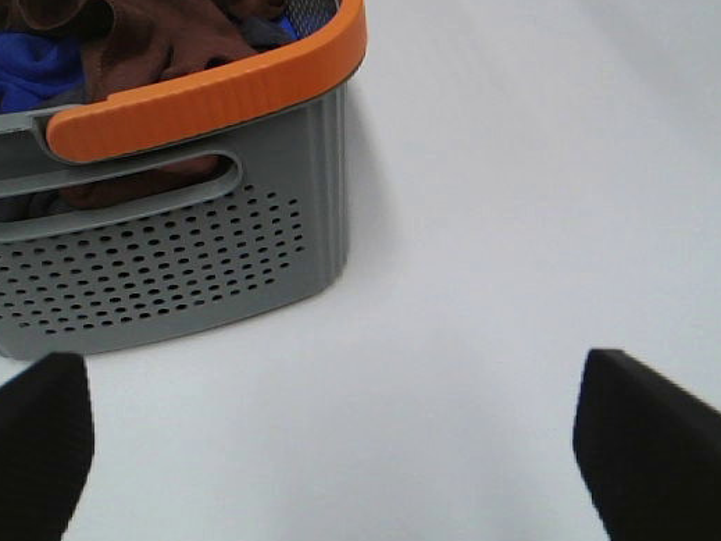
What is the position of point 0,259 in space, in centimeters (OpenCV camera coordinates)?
(-17.1, -0.5, 32.2)

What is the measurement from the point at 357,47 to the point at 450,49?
0.32 m

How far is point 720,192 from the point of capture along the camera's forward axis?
1.580 feet

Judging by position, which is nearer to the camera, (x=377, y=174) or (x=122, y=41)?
(x=122, y=41)

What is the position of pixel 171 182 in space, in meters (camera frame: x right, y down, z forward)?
(-0.088, -0.041, 0.314)

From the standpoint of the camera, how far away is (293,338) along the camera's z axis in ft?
1.38

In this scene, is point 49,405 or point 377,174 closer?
point 49,405

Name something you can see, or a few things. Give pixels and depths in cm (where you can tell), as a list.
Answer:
- dark brown towel (154, 7)
- blue cloth (10, 70): 43.8 cm

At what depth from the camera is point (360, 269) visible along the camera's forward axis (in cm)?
45.1

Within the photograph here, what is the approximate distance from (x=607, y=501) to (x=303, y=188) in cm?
25.3

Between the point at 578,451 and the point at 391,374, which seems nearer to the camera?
the point at 578,451

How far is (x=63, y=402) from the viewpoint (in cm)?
10.7

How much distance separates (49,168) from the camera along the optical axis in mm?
280

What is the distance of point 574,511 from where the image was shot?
36.0 centimetres

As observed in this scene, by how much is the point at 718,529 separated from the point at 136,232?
11.39 inches

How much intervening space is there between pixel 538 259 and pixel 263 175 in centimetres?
21.0

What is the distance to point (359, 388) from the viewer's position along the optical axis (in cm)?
40.1

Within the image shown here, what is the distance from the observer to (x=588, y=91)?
1.804ft
